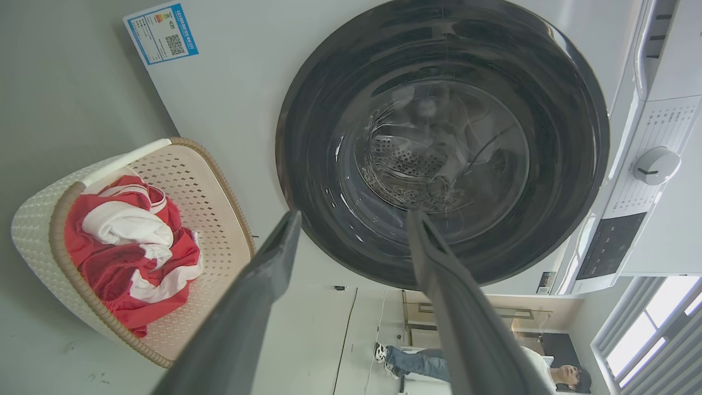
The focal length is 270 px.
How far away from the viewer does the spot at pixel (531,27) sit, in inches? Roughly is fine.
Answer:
11 inches
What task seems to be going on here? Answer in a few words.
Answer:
Doing laundry with a washing machine
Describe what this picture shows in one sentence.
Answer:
In a sideways view, a two-fingered gripper is in front of a white front-loading washing machine with a dark round door, beside a pale basket of red and white fabric, with a person in the background.
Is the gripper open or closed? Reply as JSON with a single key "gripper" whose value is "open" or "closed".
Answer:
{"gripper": "open"}
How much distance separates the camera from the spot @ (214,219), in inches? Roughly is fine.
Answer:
19 inches
